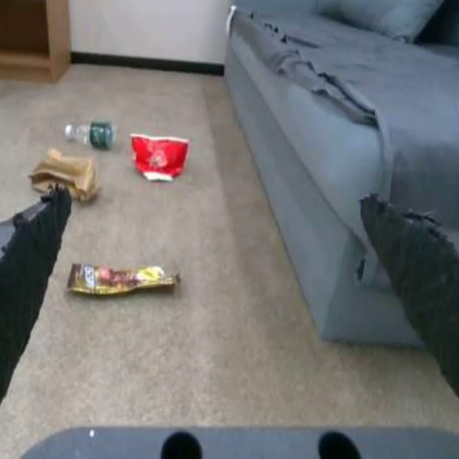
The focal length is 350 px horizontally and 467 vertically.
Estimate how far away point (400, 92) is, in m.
0.596
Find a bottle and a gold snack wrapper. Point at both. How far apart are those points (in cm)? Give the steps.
Bottle: pixel (100, 133), depth ~ 108.5 cm
Gold snack wrapper: pixel (93, 280), depth ~ 66.5 cm
Offset in the image plane ~ 28.6 cm
Depth offset = 108.5 - 66.5 = 42.0 cm
Distance = sqrt(offset in the image plane**2 + depth offset**2) = sqrt(28.6**2 + 42.0**2) = 50.8 cm
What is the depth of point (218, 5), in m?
1.793
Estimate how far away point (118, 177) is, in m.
0.996
